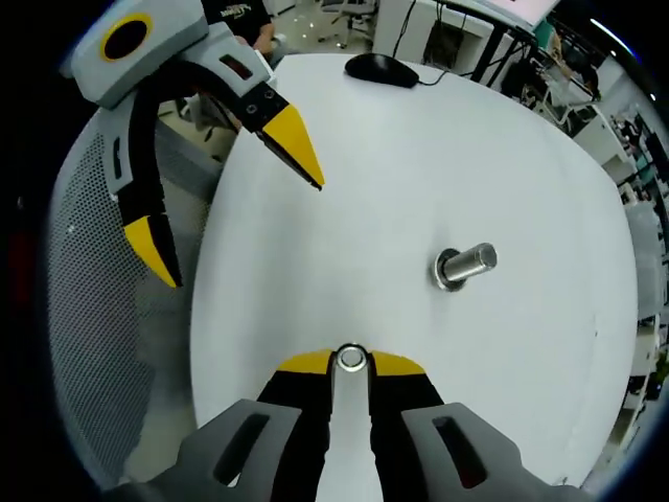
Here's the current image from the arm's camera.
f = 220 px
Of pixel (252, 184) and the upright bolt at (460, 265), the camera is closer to the upright bolt at (460, 265).
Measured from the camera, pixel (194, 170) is 0.181 m away.
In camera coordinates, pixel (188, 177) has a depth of 0.180 m.
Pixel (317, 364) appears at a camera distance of 0.090 m.
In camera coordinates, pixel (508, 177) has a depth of 0.218 m.
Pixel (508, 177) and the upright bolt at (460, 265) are 0.189 m apart.
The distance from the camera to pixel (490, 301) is 0.180 m.
